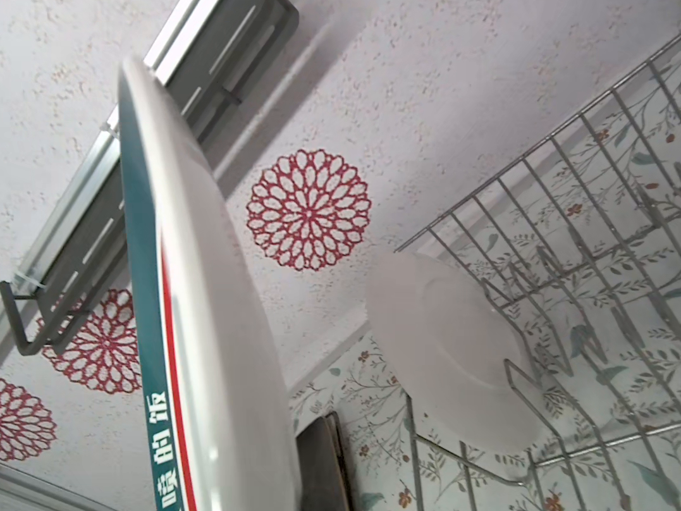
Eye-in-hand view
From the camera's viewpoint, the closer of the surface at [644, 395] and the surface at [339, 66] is the surface at [644, 395].
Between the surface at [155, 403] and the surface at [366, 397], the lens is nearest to the surface at [155, 403].
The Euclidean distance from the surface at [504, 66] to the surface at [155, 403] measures 521 mm.
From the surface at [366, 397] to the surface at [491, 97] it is 382 mm.
